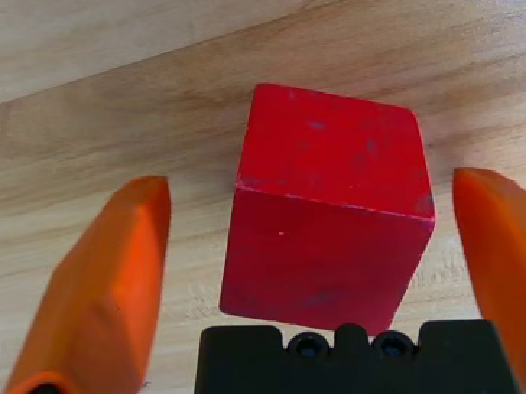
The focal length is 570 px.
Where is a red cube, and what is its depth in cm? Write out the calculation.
Location: (325, 208)
Edges: (233, 196), (433, 229)
Size in pixels = √((433 - 233)² + (229 - 196)²) = 203 px
Actual size ≈ 4.0 cm
Distance = focal length × actual size / size in pixels = 570 × 4.0 / 203 = 11.2 cm
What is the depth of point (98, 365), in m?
0.10
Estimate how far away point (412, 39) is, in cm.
13.0
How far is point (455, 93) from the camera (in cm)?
13.7
